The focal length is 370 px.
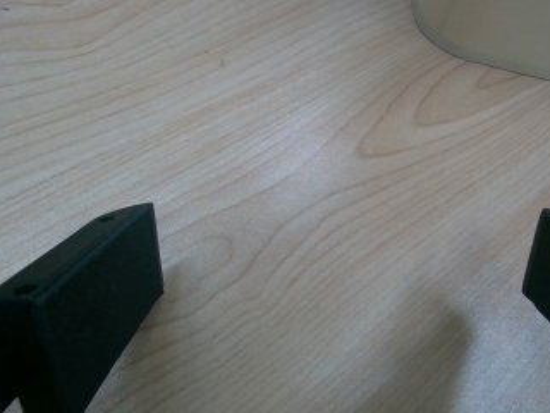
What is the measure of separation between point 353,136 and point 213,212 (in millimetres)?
56

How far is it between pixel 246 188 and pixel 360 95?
60 millimetres

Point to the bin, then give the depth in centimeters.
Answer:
(545, 43), 14.8 centimeters

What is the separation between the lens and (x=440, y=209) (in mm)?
119

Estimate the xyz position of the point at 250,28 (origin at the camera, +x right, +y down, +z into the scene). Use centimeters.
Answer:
(-1.0, -7.3, 15.4)

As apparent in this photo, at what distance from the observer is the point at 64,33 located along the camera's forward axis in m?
0.14

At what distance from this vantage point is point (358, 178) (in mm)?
122

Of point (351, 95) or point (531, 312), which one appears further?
point (351, 95)

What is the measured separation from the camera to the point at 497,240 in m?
0.11

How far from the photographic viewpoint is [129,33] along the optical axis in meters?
0.15

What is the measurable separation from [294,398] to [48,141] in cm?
10.5

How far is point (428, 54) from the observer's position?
15.6 cm

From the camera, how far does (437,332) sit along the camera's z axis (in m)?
0.10

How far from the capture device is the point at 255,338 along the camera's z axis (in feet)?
0.32

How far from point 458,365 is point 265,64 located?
12.1cm

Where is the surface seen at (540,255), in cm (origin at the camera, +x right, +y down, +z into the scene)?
(6.1, 1.1, 8.0)

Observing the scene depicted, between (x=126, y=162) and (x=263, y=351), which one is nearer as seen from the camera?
(x=263, y=351)

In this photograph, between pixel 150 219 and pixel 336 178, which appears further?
pixel 336 178
